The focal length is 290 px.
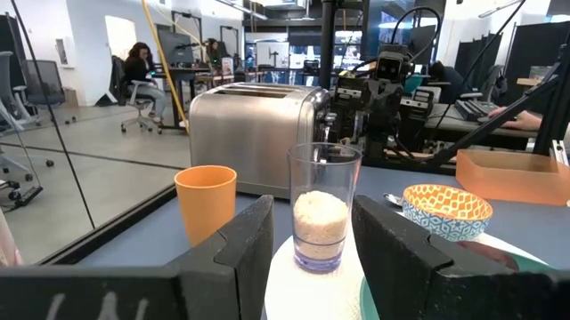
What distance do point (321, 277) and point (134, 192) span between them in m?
2.75

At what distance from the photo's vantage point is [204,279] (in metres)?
0.04

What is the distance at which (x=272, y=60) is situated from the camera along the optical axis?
4477 mm

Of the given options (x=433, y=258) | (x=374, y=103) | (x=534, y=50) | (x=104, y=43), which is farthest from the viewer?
(x=104, y=43)

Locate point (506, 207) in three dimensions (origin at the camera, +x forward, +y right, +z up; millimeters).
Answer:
(546, 419, -86)

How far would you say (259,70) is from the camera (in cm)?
449.9

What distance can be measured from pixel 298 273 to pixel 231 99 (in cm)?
32.5

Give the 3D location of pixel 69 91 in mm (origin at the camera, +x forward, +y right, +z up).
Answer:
(5116, -3917, 1288)

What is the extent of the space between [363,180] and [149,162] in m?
3.33

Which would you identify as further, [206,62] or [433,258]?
[206,62]

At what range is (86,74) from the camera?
17.152 feet

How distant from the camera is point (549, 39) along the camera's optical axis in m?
2.50

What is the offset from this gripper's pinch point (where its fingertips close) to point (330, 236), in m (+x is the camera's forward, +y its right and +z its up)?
(0.228, 0.041, -0.068)

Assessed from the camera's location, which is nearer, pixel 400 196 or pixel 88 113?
pixel 400 196

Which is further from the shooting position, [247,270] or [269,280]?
[269,280]

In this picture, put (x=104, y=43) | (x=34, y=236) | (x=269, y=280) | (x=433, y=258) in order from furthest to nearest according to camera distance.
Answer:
(x=104, y=43)
(x=34, y=236)
(x=269, y=280)
(x=433, y=258)

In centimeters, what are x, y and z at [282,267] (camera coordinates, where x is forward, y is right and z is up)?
(36.6, -0.6, -13.3)

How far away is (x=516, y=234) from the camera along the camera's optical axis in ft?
1.50

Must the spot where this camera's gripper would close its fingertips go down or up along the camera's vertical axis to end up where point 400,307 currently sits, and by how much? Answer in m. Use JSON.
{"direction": "down", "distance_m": 0.017}

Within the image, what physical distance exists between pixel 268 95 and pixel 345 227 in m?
0.30

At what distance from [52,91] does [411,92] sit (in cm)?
554.0

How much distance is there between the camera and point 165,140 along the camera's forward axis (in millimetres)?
4323

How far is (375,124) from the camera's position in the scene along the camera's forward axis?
0.73 metres

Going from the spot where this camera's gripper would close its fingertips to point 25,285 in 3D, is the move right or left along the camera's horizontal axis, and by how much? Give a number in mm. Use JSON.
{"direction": "left", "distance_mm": 42}

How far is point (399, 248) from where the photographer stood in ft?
0.24

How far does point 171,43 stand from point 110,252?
194.31 inches

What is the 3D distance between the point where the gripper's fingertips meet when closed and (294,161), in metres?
0.21
